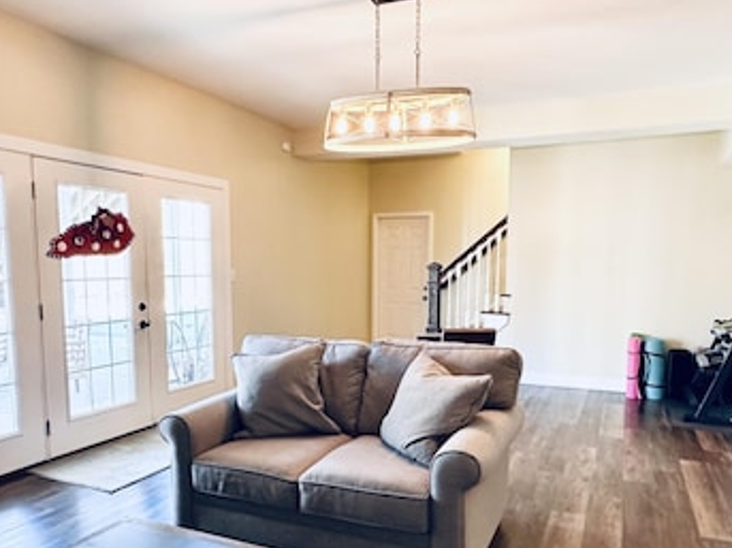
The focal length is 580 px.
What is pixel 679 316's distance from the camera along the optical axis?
5.68 meters

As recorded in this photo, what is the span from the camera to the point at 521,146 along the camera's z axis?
597 centimetres

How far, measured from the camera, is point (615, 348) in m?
5.93

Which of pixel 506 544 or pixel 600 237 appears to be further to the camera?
pixel 600 237

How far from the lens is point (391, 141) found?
3343 mm

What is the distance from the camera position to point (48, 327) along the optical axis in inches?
151

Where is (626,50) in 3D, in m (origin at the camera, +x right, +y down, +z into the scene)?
(1.81, -1.52, 4.09)

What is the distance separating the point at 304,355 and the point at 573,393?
3854 millimetres

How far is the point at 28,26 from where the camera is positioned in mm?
3772

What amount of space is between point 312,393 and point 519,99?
3.67 metres

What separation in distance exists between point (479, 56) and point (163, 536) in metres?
3.73

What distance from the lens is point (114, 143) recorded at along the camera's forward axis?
14.2 feet

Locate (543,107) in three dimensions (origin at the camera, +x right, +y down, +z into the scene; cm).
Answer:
(163, -149, 538)

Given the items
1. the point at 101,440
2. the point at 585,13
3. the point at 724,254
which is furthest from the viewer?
the point at 724,254

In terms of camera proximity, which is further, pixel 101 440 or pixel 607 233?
pixel 607 233

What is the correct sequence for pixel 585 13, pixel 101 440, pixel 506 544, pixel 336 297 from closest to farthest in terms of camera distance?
pixel 506 544 < pixel 585 13 < pixel 101 440 < pixel 336 297

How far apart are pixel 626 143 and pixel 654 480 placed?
366cm

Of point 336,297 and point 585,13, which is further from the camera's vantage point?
point 336,297

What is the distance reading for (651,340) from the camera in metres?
5.51

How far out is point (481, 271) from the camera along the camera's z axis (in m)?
7.14

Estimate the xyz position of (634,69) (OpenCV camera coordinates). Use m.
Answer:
(2.05, -1.53, 4.47)

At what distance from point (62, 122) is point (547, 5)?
3.14 meters

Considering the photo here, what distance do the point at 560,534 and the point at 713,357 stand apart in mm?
3183
